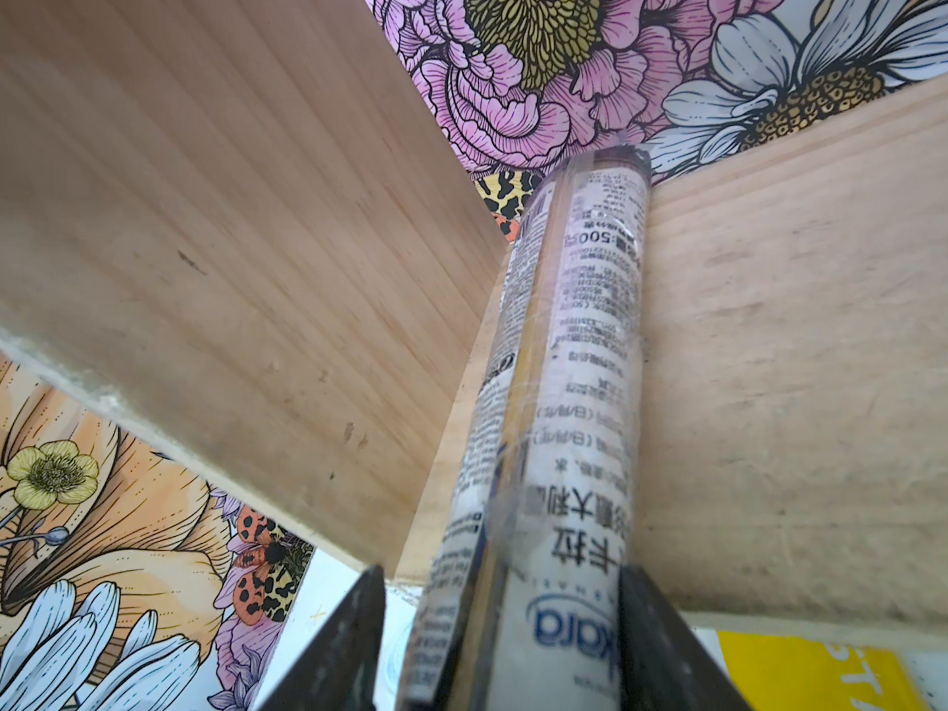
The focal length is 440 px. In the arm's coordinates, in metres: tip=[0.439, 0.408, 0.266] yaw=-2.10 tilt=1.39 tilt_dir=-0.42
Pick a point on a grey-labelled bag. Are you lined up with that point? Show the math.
Grey-labelled bag: at (579, 400)
Spot straight below the gripper: (496, 592)
Offset right in the picture ≈ 0.023 m
Offset up in the picture ≈ 0.045 m
Picture right, in the arm's axes = (cos(yaw), sin(yaw)) = (cos(-2.10), sin(-2.10)) = (-0.505, -0.863)
Picture up, in the arm's axes = (-sin(yaw), cos(yaw)) = (0.863, -0.505)
Move = offset right × picture right + offset up × picture up = 0.023 × (-0.505, -0.863) + 0.045 × (0.863, -0.505) = (0.027, -0.043) m
Goal = tip + move = (0.439, 0.408) + (0.027, -0.043) = (0.466, 0.365) m
Length of the move = √(0.027² + (-0.043)²) = 0.051 m
Lined up (within 0.02 m)? 0.051 ≥ 0.02, so no
